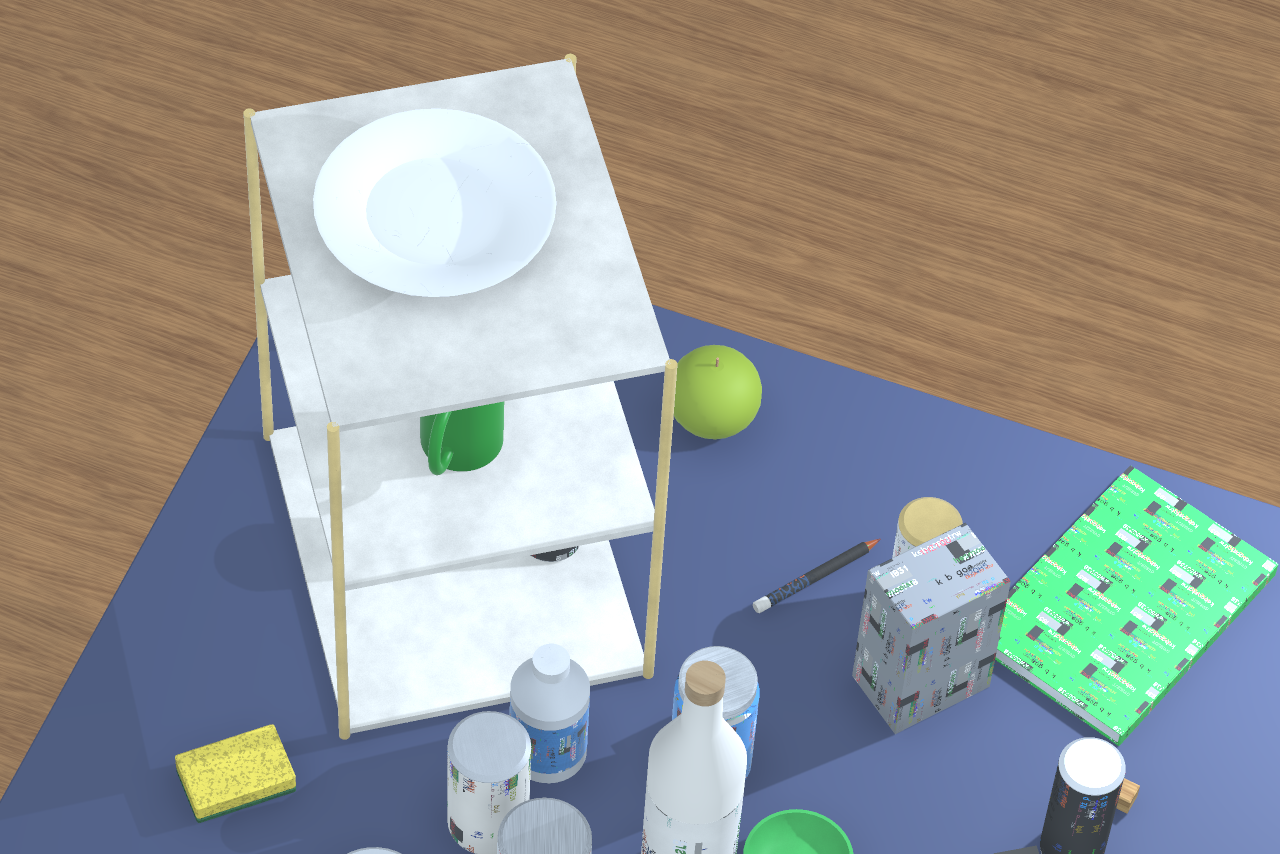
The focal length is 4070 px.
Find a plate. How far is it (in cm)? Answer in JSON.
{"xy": [434, 202], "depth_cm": 312.6}
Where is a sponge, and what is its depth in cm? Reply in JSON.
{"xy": [235, 773], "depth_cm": 329.6}
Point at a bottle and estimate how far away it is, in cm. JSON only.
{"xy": [695, 774], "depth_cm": 309.8}
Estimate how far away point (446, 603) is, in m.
3.421
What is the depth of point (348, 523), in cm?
320.8
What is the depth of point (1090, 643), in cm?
341.1
